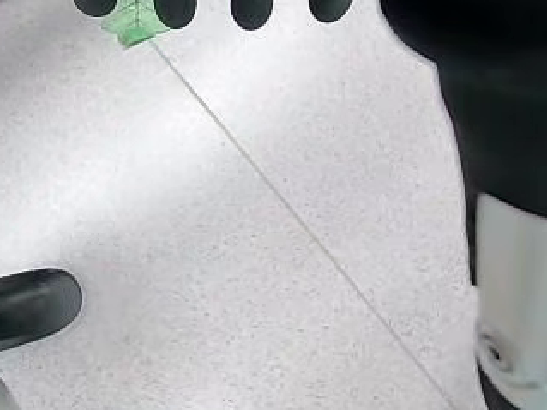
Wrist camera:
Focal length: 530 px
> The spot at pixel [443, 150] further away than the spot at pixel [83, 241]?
yes
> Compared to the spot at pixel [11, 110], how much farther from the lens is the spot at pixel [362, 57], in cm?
~13.5 centimetres
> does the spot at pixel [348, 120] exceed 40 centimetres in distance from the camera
yes
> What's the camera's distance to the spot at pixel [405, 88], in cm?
~71.9 centimetres
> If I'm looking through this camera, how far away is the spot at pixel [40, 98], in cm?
~58.3 centimetres
